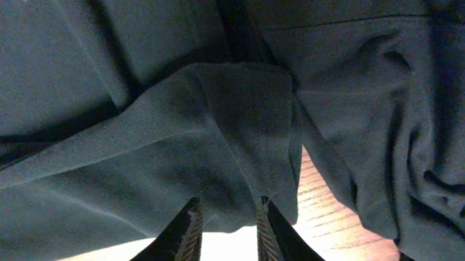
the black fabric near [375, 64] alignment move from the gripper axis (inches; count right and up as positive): (2.7, 2.1)
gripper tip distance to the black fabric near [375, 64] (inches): 3.9
